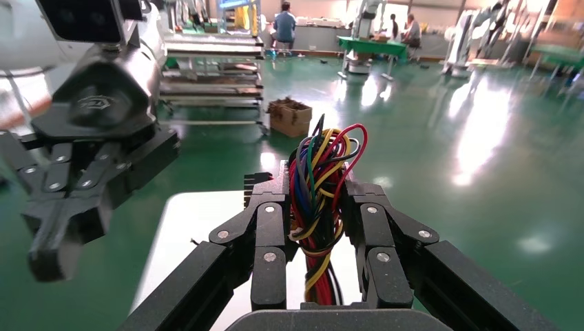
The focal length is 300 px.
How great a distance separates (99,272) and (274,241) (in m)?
1.787

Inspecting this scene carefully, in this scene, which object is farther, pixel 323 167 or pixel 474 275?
pixel 323 167

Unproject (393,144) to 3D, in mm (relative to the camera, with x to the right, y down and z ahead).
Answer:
(909, -221, 2747)

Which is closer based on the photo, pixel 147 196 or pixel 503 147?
pixel 147 196

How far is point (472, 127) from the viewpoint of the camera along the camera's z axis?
3208 mm

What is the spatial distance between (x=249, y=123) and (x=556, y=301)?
2.419 metres

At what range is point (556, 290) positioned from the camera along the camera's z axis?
1.498m

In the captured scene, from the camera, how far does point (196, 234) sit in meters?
0.782

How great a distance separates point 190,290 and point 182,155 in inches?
99.95

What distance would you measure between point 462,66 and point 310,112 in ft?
12.804

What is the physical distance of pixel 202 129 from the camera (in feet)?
9.374

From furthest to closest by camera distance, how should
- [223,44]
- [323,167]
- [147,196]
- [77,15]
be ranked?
[223,44]
[147,196]
[77,15]
[323,167]

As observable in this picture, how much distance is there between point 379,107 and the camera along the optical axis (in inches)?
139.26

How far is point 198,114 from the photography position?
3096 millimetres

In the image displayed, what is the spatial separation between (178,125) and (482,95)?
4062 millimetres

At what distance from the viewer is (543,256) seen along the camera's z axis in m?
1.692

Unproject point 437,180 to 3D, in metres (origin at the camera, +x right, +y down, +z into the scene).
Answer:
(1.095, 0.089, 2.286)

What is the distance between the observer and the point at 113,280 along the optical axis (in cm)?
146.4

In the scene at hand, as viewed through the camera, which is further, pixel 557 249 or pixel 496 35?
pixel 496 35

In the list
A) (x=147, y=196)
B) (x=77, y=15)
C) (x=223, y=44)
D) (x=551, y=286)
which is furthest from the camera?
(x=223, y=44)

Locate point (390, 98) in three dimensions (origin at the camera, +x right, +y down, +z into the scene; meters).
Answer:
(1.232, -0.904, 3.855)

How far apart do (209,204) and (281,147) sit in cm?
177.8

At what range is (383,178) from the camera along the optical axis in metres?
2.259
